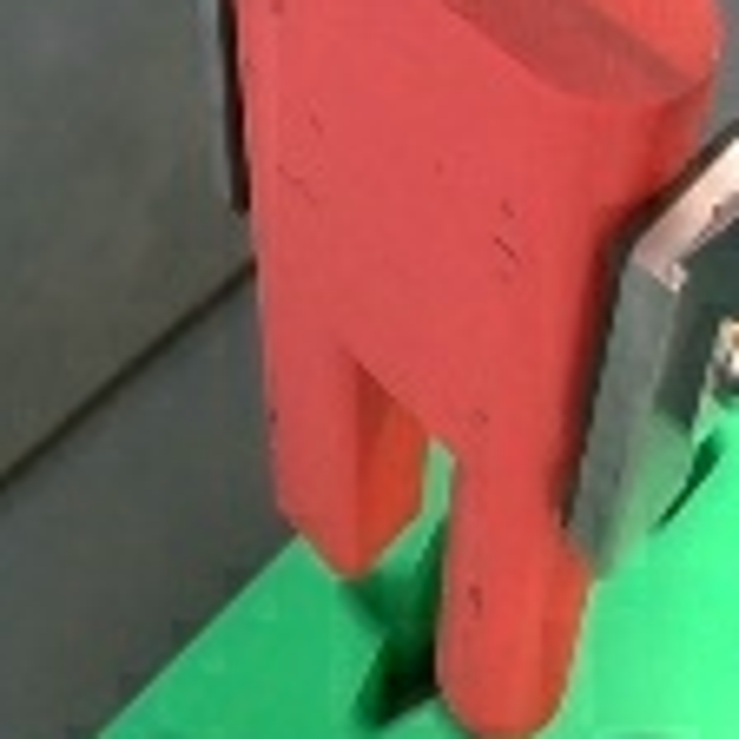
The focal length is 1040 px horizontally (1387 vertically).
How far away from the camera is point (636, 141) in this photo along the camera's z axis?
11.2cm

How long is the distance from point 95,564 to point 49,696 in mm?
38

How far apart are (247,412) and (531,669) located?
0.694ft

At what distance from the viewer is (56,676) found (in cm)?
31.6

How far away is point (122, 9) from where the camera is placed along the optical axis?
0.373m

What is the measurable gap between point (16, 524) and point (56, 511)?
0.53 inches

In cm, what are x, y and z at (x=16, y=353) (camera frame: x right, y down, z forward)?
(-12.0, -0.4, 35.2)

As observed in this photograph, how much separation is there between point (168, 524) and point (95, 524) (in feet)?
0.081

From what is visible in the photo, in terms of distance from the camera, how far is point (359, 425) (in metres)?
0.176

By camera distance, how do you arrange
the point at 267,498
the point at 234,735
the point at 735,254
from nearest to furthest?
the point at 735,254 → the point at 234,735 → the point at 267,498

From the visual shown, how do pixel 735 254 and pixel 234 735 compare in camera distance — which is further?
pixel 234 735

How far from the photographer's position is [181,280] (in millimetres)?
383

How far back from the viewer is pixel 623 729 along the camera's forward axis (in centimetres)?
25.1

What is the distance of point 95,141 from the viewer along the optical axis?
0.367 m

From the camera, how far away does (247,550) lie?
1.112 feet

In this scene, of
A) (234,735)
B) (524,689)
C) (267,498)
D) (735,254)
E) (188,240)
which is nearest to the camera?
(735,254)

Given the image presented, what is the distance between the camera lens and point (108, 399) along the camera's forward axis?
0.373 m

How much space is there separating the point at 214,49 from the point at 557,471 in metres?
0.071

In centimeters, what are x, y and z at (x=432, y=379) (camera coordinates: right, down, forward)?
(0.9, 0.1, 14.7)

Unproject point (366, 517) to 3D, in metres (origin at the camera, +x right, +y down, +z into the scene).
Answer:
(-0.001, 0.021, 0.195)

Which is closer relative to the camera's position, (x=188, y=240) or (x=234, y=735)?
(x=234, y=735)

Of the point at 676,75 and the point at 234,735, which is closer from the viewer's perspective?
the point at 676,75

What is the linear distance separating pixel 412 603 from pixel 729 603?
0.084m
